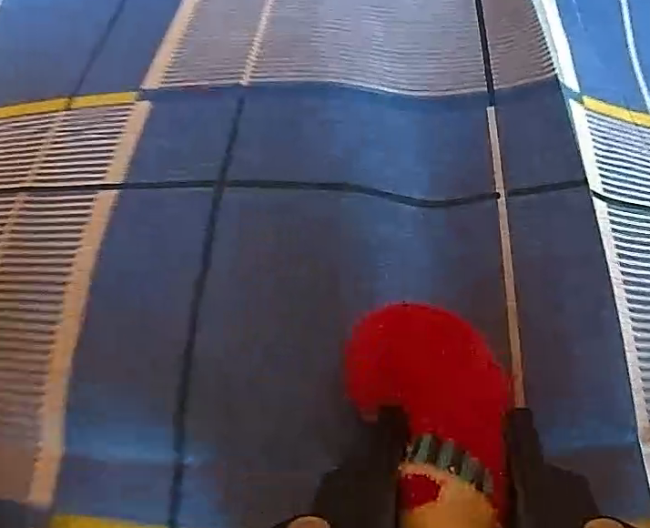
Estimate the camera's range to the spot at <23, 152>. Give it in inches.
7.7 inches
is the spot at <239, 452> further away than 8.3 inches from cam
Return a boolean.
false
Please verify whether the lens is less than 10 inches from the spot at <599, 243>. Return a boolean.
true
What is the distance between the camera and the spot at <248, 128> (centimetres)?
19.3 centimetres
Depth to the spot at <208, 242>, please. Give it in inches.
6.7 inches
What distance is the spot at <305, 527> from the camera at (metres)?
0.081 metres
